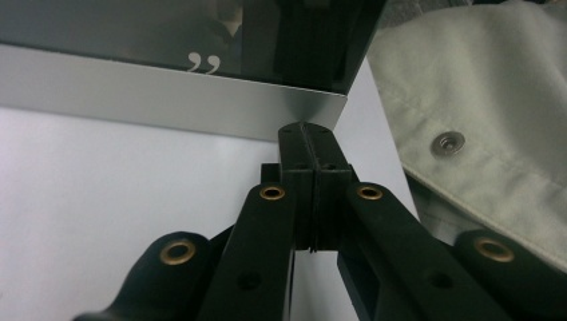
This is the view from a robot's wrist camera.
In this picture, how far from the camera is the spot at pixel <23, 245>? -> Estimated at 11.2 cm.
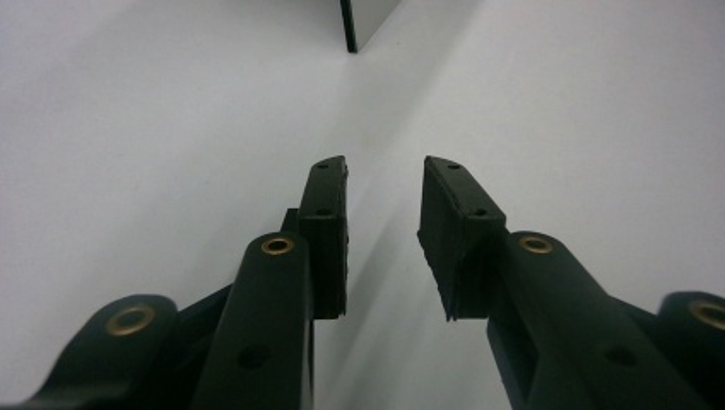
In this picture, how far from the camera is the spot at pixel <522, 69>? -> Estimated at 18.3 cm.
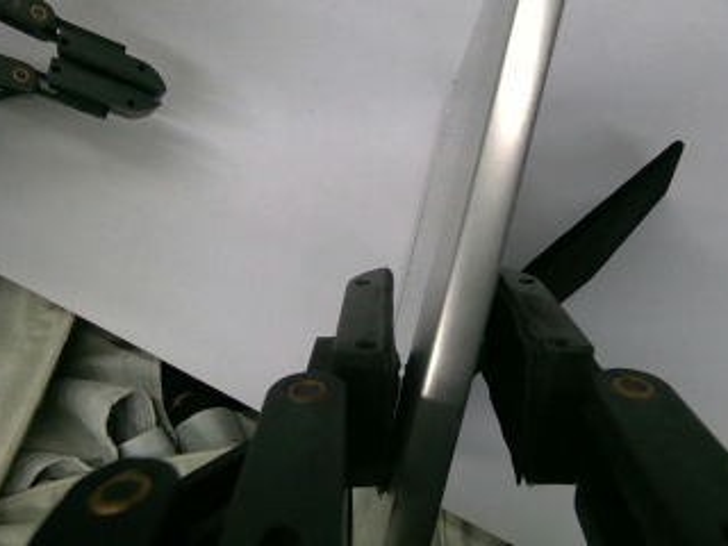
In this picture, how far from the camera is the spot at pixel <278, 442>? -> Estimated at 6.1 cm.
